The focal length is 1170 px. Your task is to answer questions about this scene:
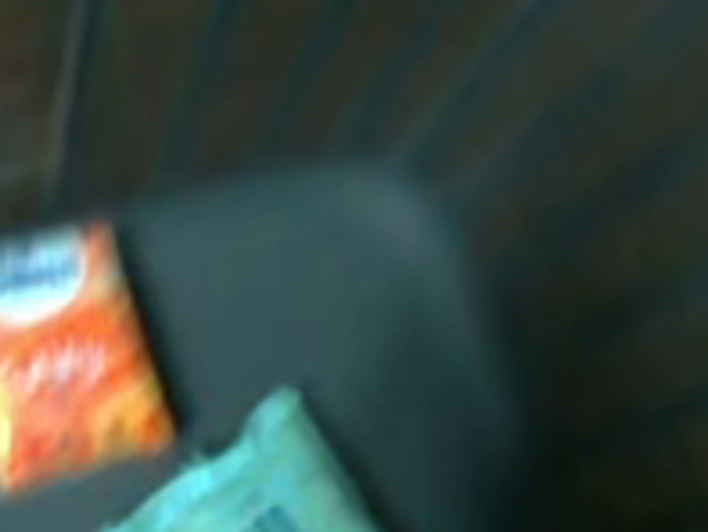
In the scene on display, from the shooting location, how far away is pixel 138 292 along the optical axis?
0.41 metres

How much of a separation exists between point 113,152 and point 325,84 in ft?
0.23

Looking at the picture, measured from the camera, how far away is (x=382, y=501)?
41.3 cm

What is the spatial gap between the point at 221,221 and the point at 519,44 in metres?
0.13

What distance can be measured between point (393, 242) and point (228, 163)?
7.4 cm

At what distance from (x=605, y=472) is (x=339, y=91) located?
0.527 feet

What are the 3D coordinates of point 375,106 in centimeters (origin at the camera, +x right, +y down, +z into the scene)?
(0.8, -5.7, 41.2)

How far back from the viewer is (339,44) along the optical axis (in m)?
0.36

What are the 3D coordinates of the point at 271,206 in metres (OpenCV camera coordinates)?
(-0.029, -0.022, 0.434)

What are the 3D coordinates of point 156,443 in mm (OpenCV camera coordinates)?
(-61, 56, 376)

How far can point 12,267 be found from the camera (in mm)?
387

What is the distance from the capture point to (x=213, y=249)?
16.65 inches

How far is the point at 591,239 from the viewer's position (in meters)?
0.38

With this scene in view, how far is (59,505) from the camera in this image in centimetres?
38.1

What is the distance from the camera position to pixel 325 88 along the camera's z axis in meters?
0.38

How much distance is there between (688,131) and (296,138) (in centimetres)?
14.2

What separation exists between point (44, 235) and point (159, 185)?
0.04 metres

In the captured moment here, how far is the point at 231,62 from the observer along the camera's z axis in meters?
0.34
